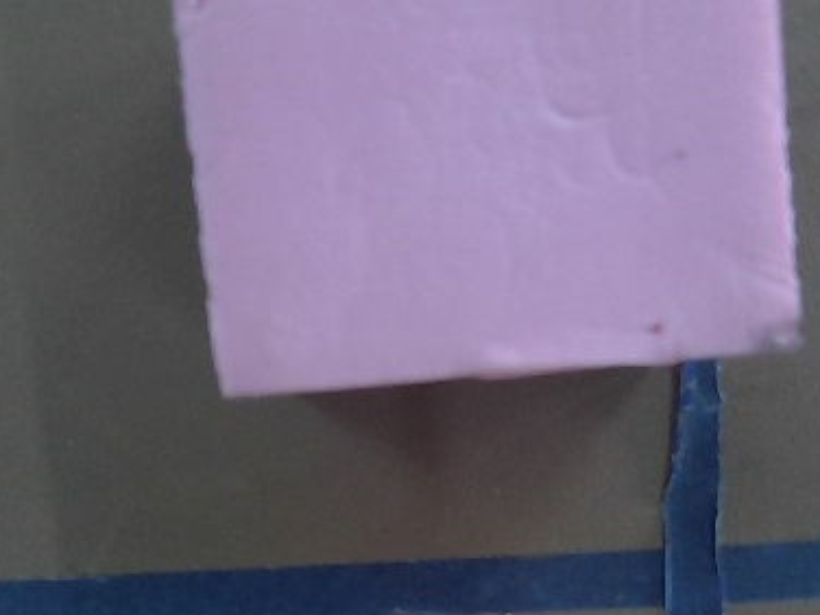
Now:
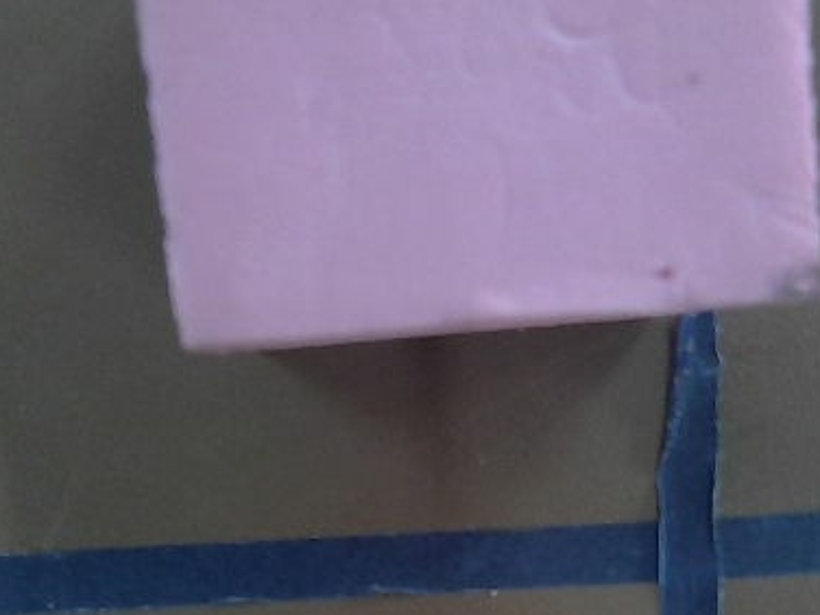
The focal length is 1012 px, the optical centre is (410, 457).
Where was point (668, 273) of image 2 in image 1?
[658, 329]
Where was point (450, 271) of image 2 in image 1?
[461, 327]
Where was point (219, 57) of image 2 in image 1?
[255, 140]
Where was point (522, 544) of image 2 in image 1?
[535, 570]
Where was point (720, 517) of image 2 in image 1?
[723, 546]
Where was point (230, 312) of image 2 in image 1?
[264, 365]
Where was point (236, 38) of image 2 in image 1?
[271, 123]
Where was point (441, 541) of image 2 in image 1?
[459, 568]
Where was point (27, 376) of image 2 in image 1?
[75, 413]
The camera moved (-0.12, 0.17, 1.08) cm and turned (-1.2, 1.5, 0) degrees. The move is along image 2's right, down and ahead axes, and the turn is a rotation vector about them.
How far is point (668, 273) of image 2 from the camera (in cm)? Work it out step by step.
Match in image 1: (658, 329)
Lens distortion: small
With the camera's turn undone = (658, 329) rotated by (1.2, -1.5, 0) degrees = (631, 308)
Shift in x = 631 - 668 = -37 px
Pixels from centre = 631 - 410 = 221 px
Depth = (focal length · move right - pixels from centre · move ahead) / shift = (1012 · (-0.12) - 221 · 1.08) / (-37) = (-121.44 - 238.68) / (-37) = -360.12 / (-37) = 9.7 cm
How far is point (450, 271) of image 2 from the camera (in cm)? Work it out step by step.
Match in image 1: (461, 327)
Lens distortion: small
With the camera's turn undone = (461, 327) rotated by (1.2, -1.5, 0) degrees = (435, 306)
Shift in y = 306 - 271 = 35 px
Pixels from centre = 306 - 457 = -151 px
Depth = (focal length · move down - pixels from centre · move ahead) / shift = (1012 · 0.17 - (-151) · 1.08) / 35 = (172.04 - (-163.08)) / 35 = 335.12 / 35 = 9.6 cm
